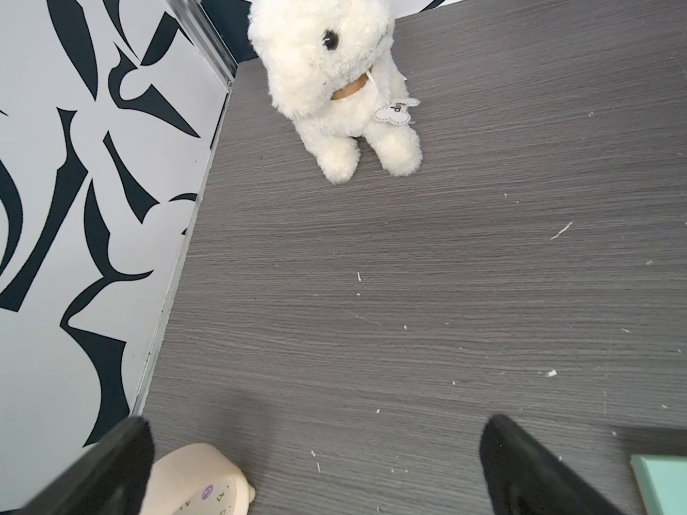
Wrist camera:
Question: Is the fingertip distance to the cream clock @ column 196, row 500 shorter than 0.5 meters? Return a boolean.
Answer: True

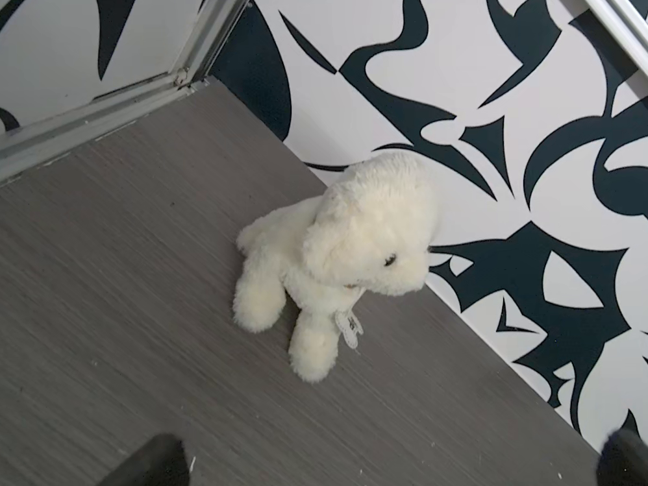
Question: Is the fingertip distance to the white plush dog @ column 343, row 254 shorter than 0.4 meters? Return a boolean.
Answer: True

